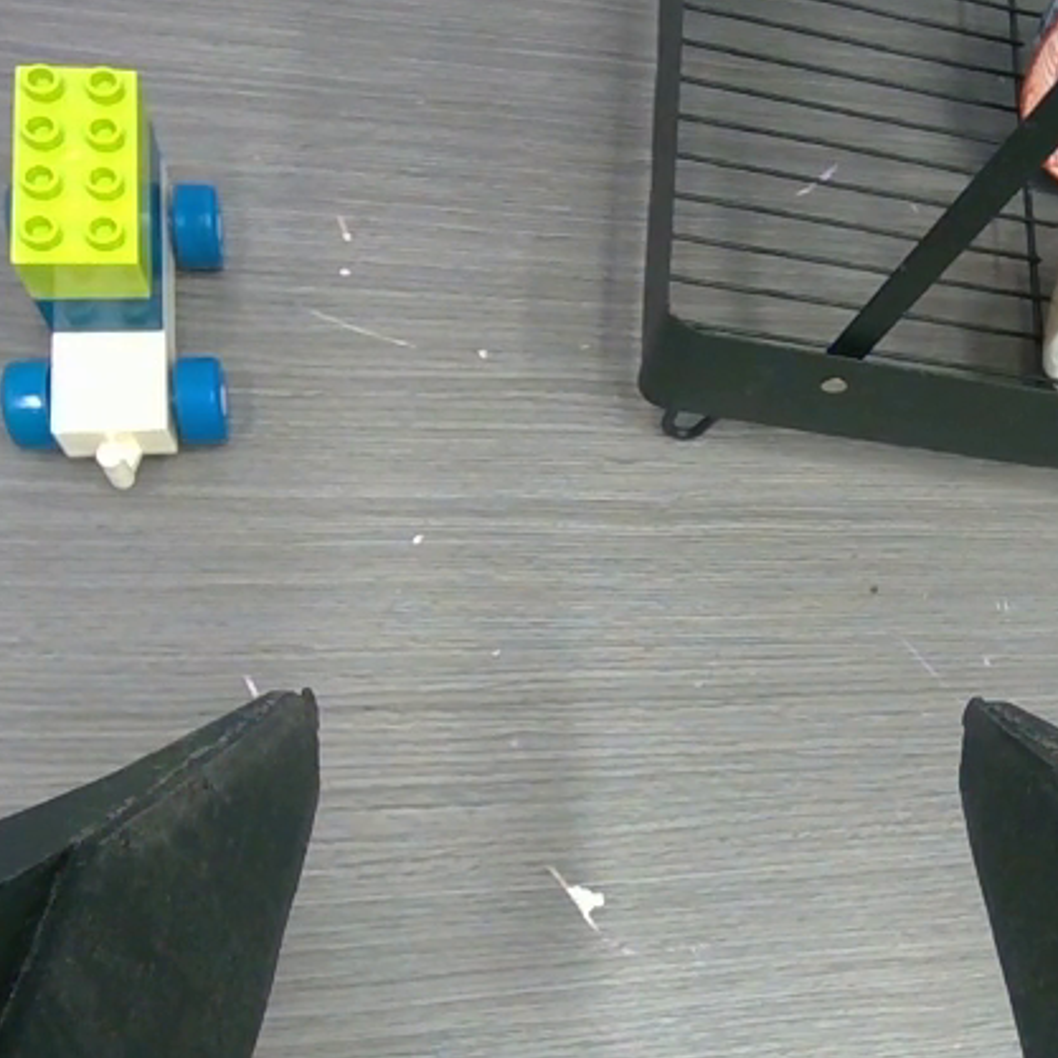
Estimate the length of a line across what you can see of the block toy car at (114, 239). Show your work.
True size ≈ 11.8 cm
Edges: (114, 69), (114, 483)
Size in pixels = 483 - 69 = 414 px
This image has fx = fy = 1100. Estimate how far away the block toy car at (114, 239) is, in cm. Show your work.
Depth = focal length × true size / size in pixels = 1100 × 11.8 / 414 = 31.4 cm
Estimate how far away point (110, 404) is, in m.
0.322
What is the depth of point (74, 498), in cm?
34.0
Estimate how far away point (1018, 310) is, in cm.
43.8
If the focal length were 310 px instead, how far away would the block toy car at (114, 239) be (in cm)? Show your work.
Depth = focal length × true size / size in pixels = 310 × 11.8 / 414 = 8.8 cm
